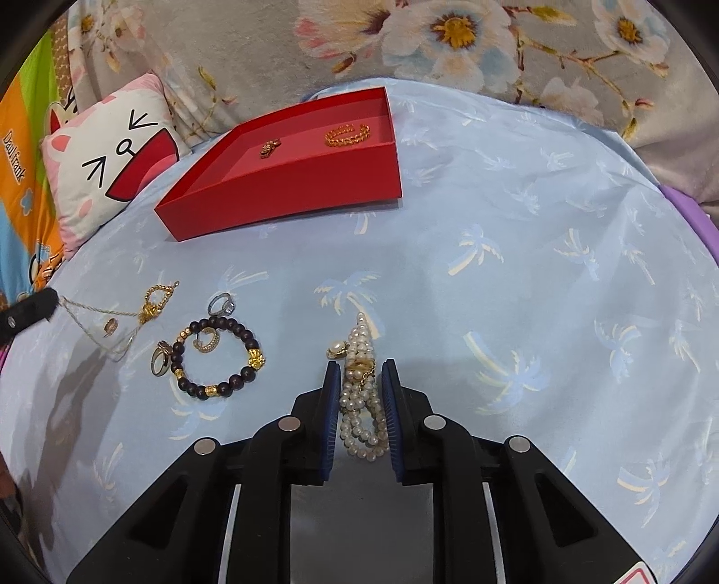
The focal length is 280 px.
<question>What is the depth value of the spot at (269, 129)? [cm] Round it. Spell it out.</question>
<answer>thirty-six centimetres</answer>
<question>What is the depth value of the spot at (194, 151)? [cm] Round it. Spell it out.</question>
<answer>forty-nine centimetres</answer>
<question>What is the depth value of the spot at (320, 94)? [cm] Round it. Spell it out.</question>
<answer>forty centimetres</answer>
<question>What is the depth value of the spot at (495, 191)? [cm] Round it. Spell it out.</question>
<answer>twenty-three centimetres</answer>
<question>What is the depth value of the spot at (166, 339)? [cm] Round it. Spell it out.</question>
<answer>sixteen centimetres</answer>
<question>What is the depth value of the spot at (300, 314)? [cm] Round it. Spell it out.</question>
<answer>sixteen centimetres</answer>
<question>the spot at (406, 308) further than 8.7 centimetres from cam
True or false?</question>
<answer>true</answer>
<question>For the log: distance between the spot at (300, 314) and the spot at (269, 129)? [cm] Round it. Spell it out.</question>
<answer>thirty-six centimetres</answer>
